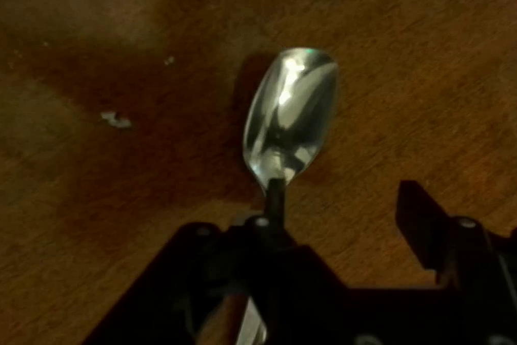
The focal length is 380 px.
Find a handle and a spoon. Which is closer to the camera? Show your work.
Handle: pixel (250, 327), depth ~ 18.9 cm
Spoon: pixel (295, 109), depth ~ 16.9 cm
Comparison: 16.9 < 18.9
Closer: spoon
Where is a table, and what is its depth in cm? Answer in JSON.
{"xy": [428, 104], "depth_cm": 20.5}
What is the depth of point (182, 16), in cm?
14.9
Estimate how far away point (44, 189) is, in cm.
14.3
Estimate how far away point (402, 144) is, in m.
0.205
